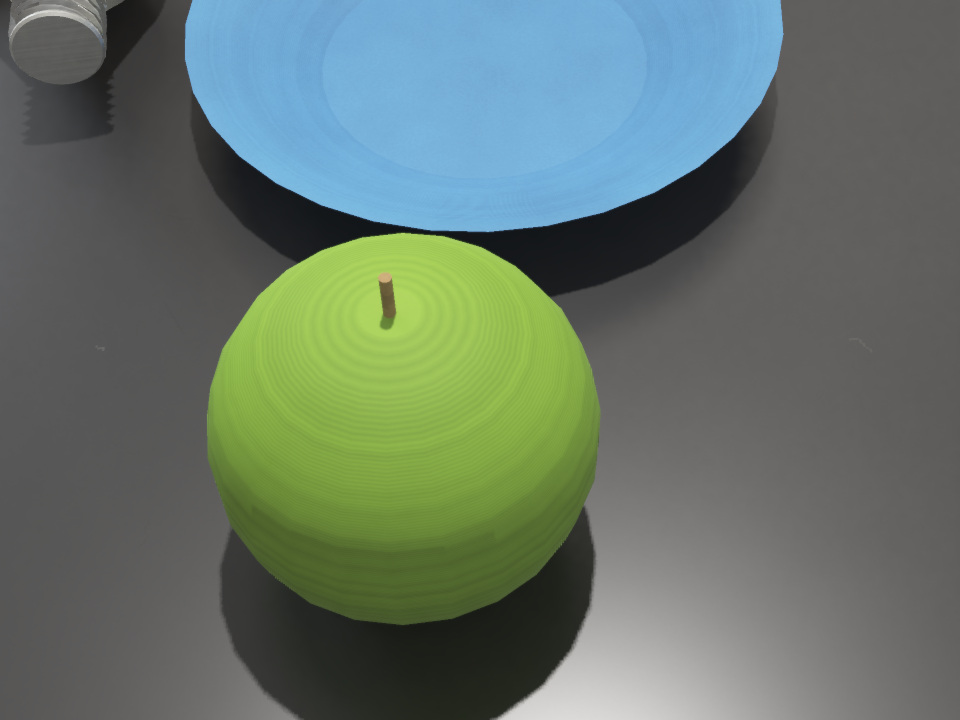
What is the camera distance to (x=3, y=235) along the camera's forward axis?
394 millimetres

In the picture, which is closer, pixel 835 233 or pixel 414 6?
pixel 835 233

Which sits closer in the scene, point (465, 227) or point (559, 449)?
point (559, 449)

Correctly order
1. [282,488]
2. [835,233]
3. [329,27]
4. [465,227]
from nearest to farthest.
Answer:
[282,488]
[465,227]
[835,233]
[329,27]

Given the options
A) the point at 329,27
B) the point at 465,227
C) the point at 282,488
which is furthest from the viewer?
the point at 329,27

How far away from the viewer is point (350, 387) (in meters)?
0.269

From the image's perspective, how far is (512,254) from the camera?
38.4 cm

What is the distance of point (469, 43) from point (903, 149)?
0.416 feet

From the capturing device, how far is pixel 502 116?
0.410 meters

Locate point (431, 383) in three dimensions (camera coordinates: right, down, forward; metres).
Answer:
(-0.009, 0.004, 0.268)

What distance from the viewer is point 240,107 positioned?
1.297 ft

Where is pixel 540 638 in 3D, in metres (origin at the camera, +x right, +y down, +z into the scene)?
(0.013, 0.060, 0.316)

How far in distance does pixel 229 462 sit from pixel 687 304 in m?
0.139

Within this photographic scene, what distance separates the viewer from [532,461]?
275 mm

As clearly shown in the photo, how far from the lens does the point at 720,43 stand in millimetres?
410

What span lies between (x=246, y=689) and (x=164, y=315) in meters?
0.108

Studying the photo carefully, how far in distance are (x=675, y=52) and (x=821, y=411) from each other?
4.86 inches

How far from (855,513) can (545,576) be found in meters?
0.072

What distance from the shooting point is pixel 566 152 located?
0.400m

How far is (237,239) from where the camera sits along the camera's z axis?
1.281 ft

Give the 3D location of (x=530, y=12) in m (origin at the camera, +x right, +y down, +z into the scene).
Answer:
(0.015, -0.103, 0.437)

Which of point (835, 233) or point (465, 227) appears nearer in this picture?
point (465, 227)
